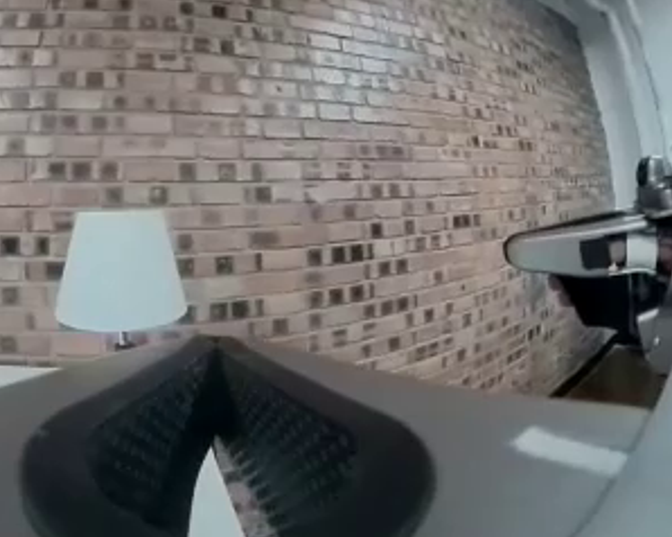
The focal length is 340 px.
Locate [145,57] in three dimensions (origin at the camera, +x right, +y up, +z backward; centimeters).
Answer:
(-46.1, 53.1, -65.1)

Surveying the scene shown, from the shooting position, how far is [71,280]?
39.5cm

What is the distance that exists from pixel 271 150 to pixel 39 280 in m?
0.69

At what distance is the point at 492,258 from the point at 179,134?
50.48 inches

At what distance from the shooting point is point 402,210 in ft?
3.78

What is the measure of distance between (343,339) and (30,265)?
875 mm

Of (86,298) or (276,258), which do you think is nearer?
(86,298)

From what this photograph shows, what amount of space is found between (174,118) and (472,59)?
1328 millimetres

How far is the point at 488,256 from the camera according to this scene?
4.703ft

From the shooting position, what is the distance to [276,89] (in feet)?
2.85

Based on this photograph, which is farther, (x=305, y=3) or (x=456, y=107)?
(x=456, y=107)

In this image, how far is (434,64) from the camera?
122.5cm

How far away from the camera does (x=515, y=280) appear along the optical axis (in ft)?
5.13

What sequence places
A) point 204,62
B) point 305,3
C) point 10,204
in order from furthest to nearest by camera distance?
point 305,3 → point 204,62 → point 10,204

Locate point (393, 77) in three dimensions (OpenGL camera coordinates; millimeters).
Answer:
(237, 642, -1107)

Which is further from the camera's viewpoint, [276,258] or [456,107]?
[456,107]

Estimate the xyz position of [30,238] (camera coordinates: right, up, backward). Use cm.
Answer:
(-67.8, 2.8, -56.9)

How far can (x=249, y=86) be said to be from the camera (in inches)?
32.31

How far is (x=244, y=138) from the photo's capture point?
2.726 ft

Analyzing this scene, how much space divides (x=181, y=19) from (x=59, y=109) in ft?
1.41

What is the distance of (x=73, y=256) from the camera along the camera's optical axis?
0.40 m

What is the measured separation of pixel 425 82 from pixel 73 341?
1.41 metres

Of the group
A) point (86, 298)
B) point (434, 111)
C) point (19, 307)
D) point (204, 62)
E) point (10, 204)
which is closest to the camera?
point (86, 298)
